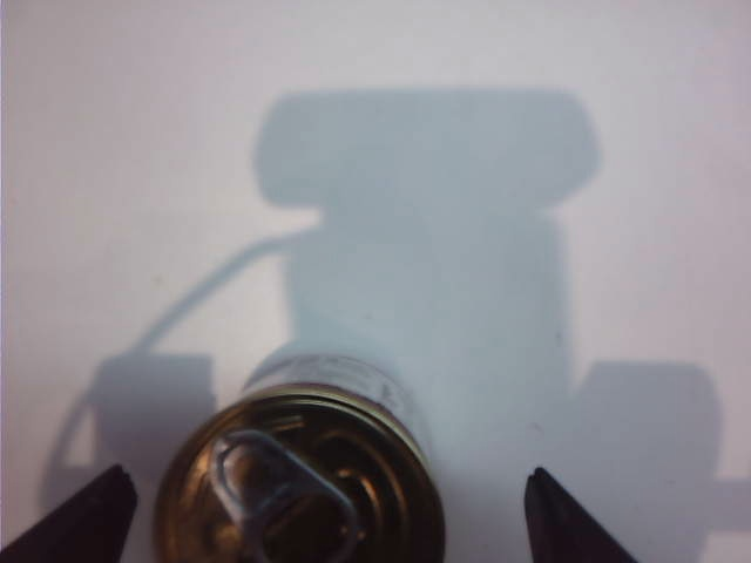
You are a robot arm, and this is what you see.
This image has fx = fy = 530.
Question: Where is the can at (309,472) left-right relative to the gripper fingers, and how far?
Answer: left: 5 mm

